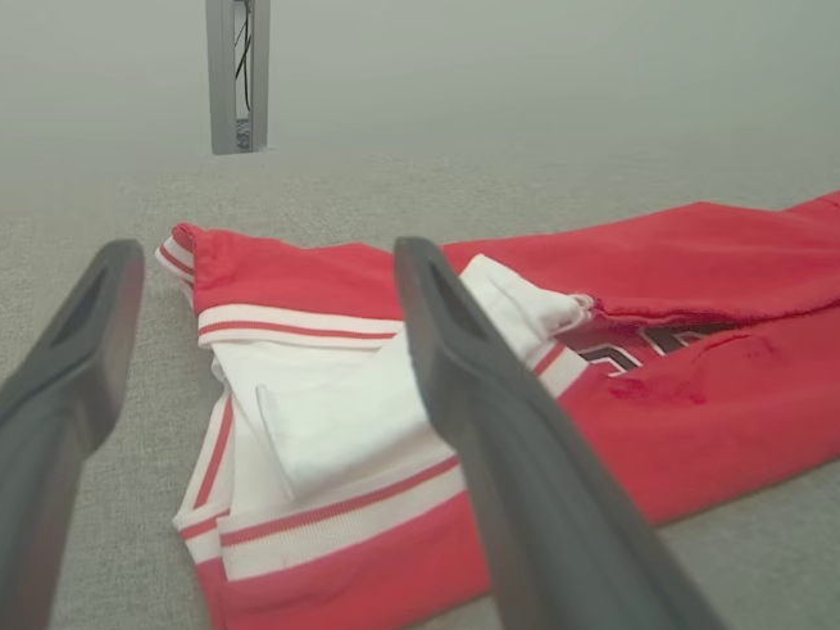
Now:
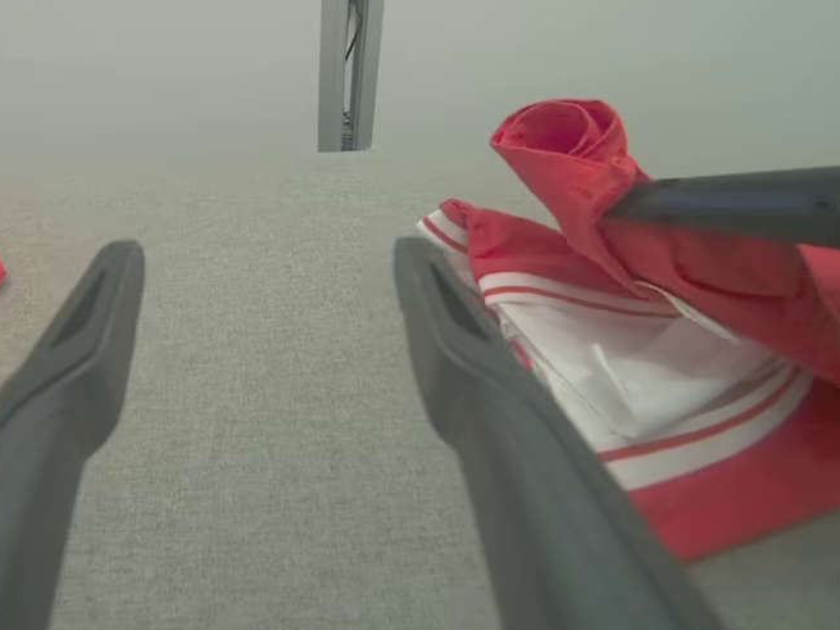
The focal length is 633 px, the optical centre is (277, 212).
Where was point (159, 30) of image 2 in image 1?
[33, 30]
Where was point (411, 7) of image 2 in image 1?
[298, 1]
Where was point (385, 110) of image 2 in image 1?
[279, 108]
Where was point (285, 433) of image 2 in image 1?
[126, 483]
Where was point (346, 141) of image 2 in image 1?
[242, 141]
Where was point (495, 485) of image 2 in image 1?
on the gripper
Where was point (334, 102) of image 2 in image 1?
[225, 101]
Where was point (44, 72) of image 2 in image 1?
out of view
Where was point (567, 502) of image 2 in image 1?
on the gripper
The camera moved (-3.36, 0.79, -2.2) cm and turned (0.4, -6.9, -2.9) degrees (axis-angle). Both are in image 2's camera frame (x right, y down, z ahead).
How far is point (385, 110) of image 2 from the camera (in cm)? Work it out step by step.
Same point in image 1: (279, 108)
Lens distortion: small
With the camera's turn undone = (279, 108) rotated by (-0.4, 6.9, 2.9) degrees = (361, 114)
Parallax in x = 361 − 385 = -24 px
Pixels from centre = 361 − 277 = 84 px
Depth = (focal length × move right − pixels from centre × move ahead) ÷ parallax = (633 × (-3.36) − 84 × (-2.2)) ÷ (-24) = (-2126.88 − (-184.8)) ÷ (-24) = -1942.08 ÷ (-24) = 80.9 cm
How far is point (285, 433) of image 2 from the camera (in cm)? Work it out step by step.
Same point in image 1: (126, 483)
Lens distortion: small
With the camera's turn undone = (126, 483) rotated by (-0.4, 6.9, 2.9) degrees = (191, 476)
Parallax in x = 191 − 285 = -94 px
Pixels from centre = 191 − 277 = -86 px
Depth = (focal length × move right − pixels from centre × move ahead) ÷ parallax = (633 × (-3.36) − (-86) × (-2.2)) ÷ (-94) = (-2126.88 − 189.2) ÷ (-94) = -2316.08 ÷ (-94) = 24.6 cm
